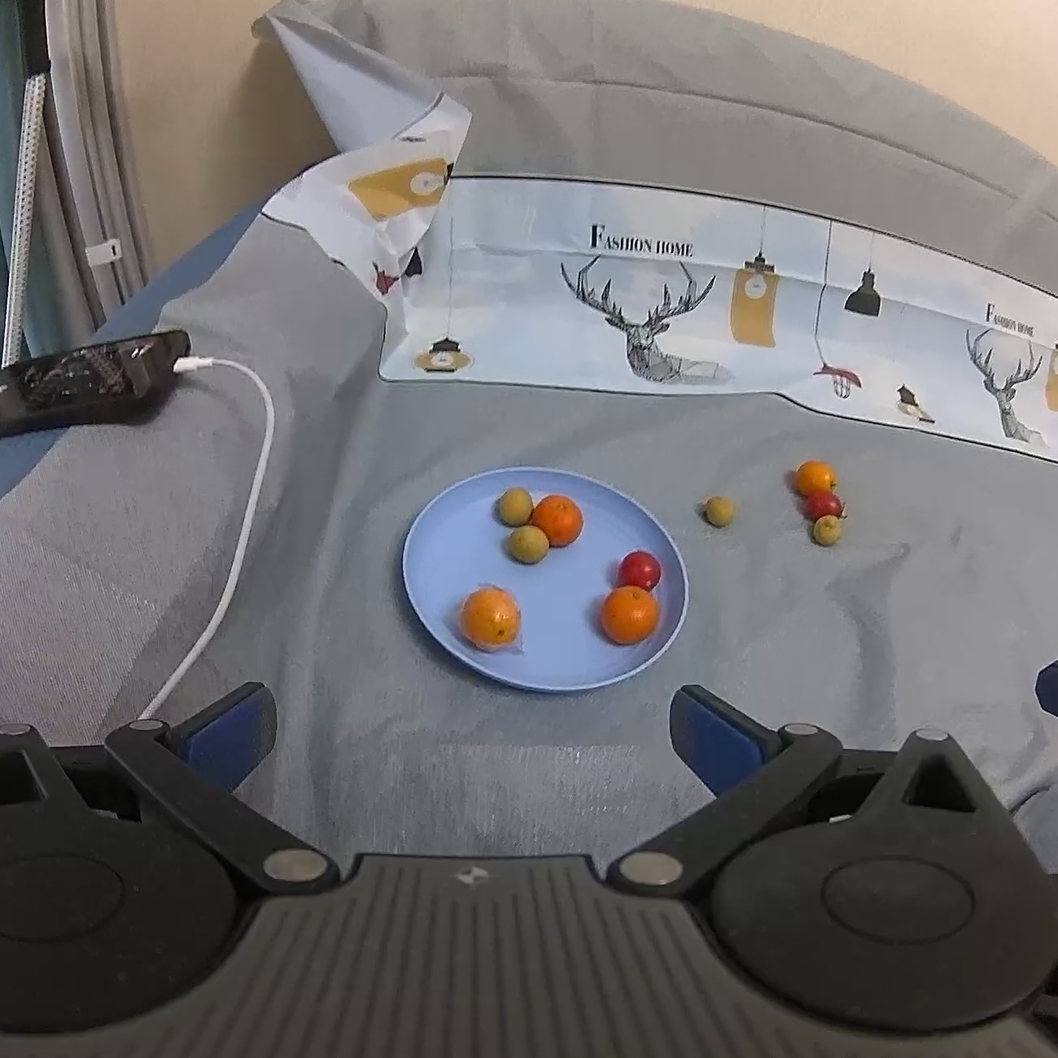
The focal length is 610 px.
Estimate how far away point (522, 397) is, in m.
0.59
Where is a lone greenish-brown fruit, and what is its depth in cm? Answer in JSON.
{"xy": [719, 512], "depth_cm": 48.2}
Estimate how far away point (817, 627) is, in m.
0.41
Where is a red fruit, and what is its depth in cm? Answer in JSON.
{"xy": [639, 570], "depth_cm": 41.3}
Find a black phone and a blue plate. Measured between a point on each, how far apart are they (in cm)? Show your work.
Black phone: at (71, 384), depth ≈ 28.2 cm
Blue plate: at (436, 561), depth ≈ 42.7 cm
Offset across the image ≈ 22.9 cm
Depth offset = 42.7 − 28.2 = 14.5 cm
Straight-line distance = √(offset across the image² + depth offset²) = √(22.9² + 14.5²) = 27.1 cm
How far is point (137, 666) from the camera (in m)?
0.22
